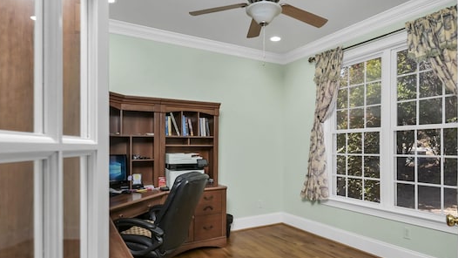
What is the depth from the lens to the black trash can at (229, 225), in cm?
389.8
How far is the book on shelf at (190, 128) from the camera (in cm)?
375.6
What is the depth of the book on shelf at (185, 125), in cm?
369.3
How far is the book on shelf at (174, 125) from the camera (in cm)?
363.7
